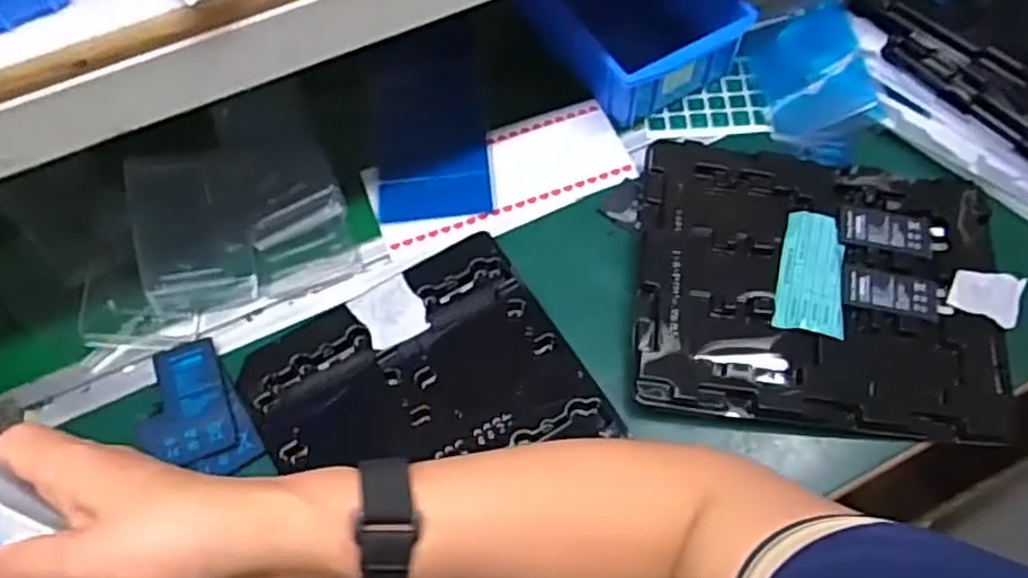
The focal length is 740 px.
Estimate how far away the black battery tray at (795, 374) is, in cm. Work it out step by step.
Edge pixels: (631, 331), (1005, 331)
Actual span ~ 28.0 cm
Apparent span = 1005 - 631 = 374 px
Depth = focal length * actual span / apparent span = 740 * 28.0 / 374 = 55.4 cm
